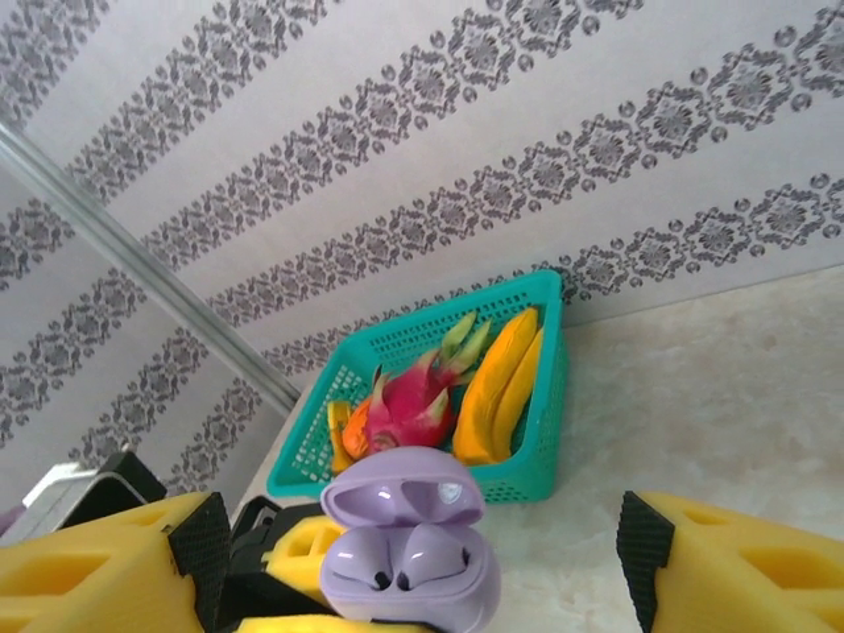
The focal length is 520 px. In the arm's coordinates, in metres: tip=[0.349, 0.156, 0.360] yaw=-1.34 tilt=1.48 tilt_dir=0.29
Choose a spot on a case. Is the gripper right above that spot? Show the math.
Case: pixel (412, 580)
Spot straight below the gripper: below the picture
Error right in the picture ~ -0.028 m
Error up in the picture ~ 0.016 m
Picture right, in the arm's axes = (cos(yaw), sin(yaw)) = (cos(-1.34), sin(-1.34)) = (0.229, -0.973)
Picture up, in the arm's axes = (-sin(yaw), cos(yaw)) = (0.973, 0.229)
Move = error right * picture right + error up * picture up = -0.028 * (0.229, -0.973) + 0.016 * (0.973, 0.229) = (0.009, 0.031) m
New position = tip + move = (0.349, 0.156) + (0.009, 0.031) = (0.358, 0.187) m
Distance to move = sqrt(0.009**2 + 0.031**2) = 0.032 m
Lined up (within 0.02 m)? 0.032 >= 0.02, so no
